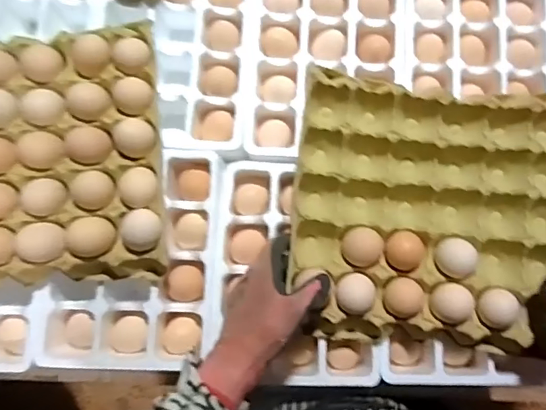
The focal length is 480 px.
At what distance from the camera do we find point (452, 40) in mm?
557

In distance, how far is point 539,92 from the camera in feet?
1.814

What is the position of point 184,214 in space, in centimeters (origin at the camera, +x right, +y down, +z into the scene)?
(-10.0, 0.9, 58.2)

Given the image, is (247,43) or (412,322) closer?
(412,322)

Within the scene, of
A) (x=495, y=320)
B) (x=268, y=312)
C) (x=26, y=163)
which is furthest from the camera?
(x=26, y=163)

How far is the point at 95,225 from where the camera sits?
0.521m

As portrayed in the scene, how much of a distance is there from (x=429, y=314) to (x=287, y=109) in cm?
27.9

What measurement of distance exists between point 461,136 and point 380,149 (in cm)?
9.8

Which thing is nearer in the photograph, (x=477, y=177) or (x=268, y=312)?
(x=268, y=312)

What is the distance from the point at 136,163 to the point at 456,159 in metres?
0.348

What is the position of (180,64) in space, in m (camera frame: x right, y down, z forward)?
(-0.117, -0.184, 0.632)

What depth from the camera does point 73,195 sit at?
52.7 cm

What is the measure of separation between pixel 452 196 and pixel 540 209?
10.3 cm

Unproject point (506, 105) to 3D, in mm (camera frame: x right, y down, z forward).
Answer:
(264, -113, 514)

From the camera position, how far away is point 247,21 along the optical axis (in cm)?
57.9

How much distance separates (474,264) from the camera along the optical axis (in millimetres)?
483

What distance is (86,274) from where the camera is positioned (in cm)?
53.4

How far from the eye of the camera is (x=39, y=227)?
1.706 ft

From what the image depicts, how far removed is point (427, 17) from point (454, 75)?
9.6cm

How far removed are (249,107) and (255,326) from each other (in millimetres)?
259

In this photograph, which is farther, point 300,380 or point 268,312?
point 300,380

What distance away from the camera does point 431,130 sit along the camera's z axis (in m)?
0.504

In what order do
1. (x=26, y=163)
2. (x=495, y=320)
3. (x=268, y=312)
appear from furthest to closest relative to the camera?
1. (x=26, y=163)
2. (x=495, y=320)
3. (x=268, y=312)
